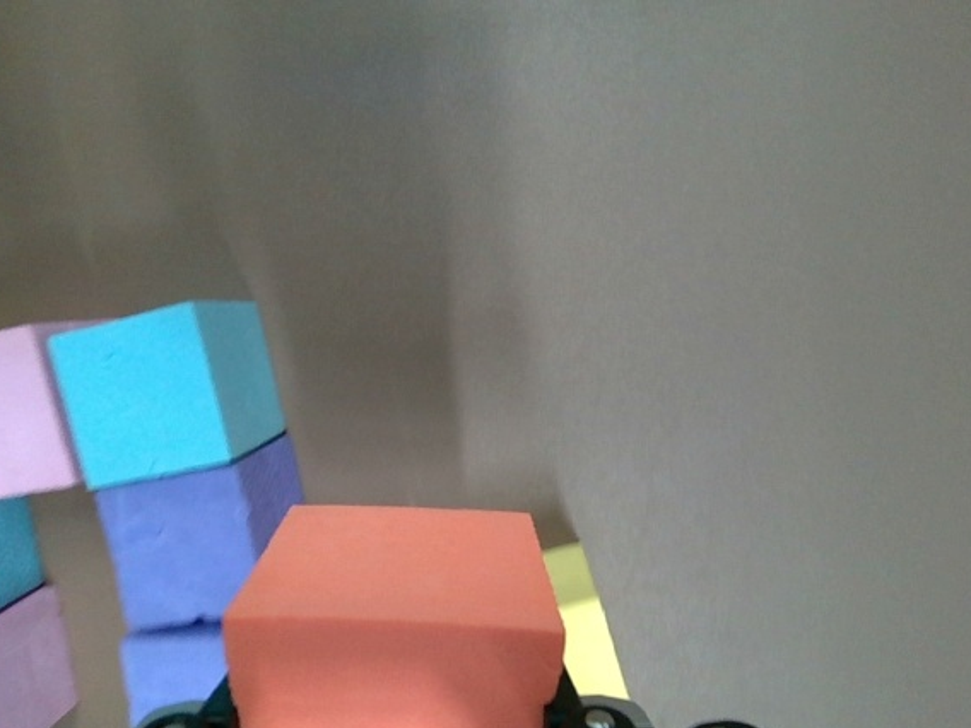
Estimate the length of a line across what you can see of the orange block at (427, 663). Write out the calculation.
Real size ≈ 5.9 cm
Edges: (229, 663), (561, 663)
Apparent size = 561 − 229 = 332 px
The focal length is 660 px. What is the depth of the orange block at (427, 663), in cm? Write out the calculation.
Distance from the camera = focal length × real size ÷ apparent size = 660 × 5.9 ÷ 332 = 11.7 cm
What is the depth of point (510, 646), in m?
0.12
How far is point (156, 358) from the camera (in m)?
0.24
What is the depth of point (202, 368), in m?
0.23
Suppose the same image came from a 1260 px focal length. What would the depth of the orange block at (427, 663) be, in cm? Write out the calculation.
Distance from the camera = focal length × real size ÷ apparent size = 1260 × 5.9 ÷ 332 = 22.4 cm
